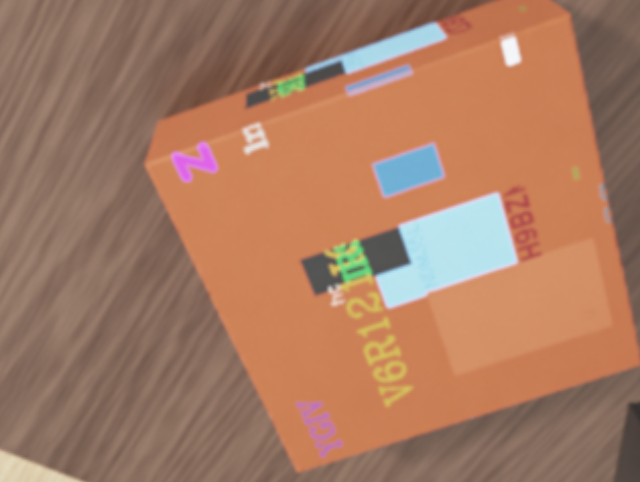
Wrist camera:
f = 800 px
(1) Find the real distance, not the image one, between the box at [407, 230] and pixel [598, 11]. Answer in millimeters. Roughly is fine.
Solution: 91
(2) Find the real distance, not the image one, between pixel [88, 192] and pixel [169, 263]. Answer in millimeters. Roughly is fine.
Solution: 37
(3) Find the real distance, not the image one, between pixel [169, 230] and pixel [23, 275]. Answer in millimeters. Roughly is fine.
Solution: 53
(4) Find the real distance, not the image one, between pixel [226, 257] and pixel [112, 334]. Answer in millimeters. Roughly is fine.
Solution: 76
(5) Tell me which of pixel [112, 334] and the box at [407, 230] is more distant from the lens.
Solution: pixel [112, 334]
(6) What is the distance between the camera and pixel [88, 192]? Answer in millimeters. Roughly is fine.
Solution: 262
